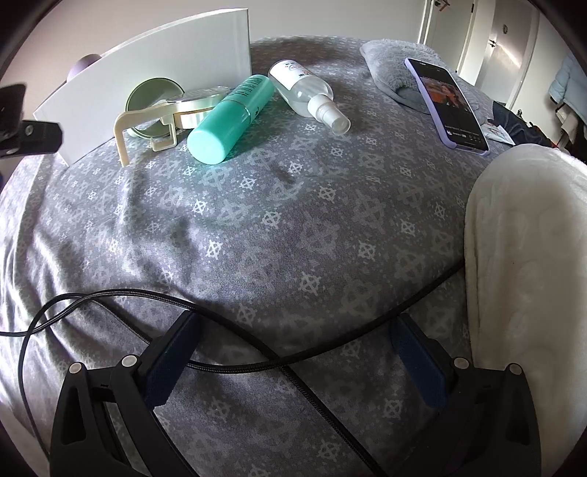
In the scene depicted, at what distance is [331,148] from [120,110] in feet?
0.85

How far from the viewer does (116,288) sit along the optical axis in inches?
4.93

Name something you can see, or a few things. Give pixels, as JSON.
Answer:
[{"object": "black cable", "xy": [257, 368]}]

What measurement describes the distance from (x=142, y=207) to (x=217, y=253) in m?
0.08

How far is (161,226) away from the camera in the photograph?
144 millimetres

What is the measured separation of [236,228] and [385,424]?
5.97 inches

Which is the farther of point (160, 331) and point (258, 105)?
point (258, 105)

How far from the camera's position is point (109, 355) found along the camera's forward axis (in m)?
0.11

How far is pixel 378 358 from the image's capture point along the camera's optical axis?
0.11m

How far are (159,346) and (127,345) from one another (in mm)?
71

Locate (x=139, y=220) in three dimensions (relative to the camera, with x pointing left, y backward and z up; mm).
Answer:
(114, -146, 22)

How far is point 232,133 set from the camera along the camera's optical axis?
0.15 metres

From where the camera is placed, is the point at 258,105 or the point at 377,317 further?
the point at 258,105

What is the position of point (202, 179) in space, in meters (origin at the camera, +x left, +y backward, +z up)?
(0.067, -0.161, 0.053)

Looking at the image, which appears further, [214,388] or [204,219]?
[204,219]

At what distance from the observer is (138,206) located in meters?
0.15

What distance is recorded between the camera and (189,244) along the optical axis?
139 mm

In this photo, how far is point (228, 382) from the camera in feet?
0.35
